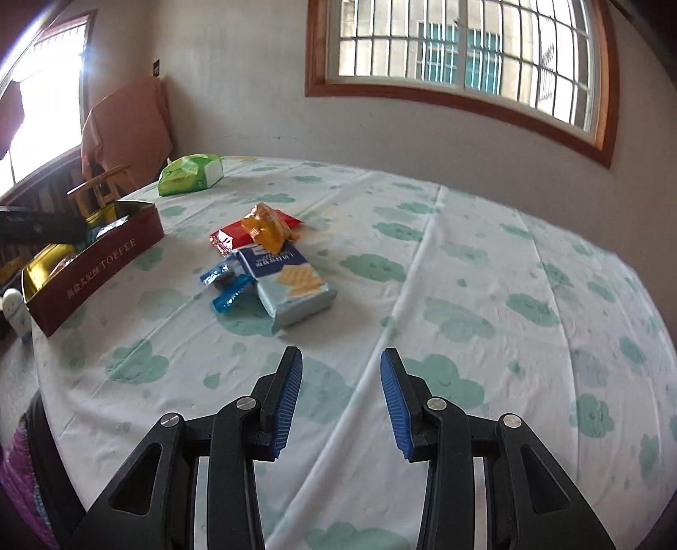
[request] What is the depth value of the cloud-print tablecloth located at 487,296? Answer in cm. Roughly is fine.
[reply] Somewhere near 23 centimetres.
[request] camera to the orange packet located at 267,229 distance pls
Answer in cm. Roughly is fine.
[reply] It's 25 centimetres away.
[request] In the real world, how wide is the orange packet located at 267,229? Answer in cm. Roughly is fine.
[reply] I'd estimate 4 centimetres.
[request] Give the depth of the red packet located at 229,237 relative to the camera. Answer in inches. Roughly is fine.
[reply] Looks like 11 inches.
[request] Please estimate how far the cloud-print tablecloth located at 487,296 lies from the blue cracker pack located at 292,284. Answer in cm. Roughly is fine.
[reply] Around 19 centimetres.
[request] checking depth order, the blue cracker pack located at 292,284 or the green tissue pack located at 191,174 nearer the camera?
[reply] Should be the blue cracker pack.
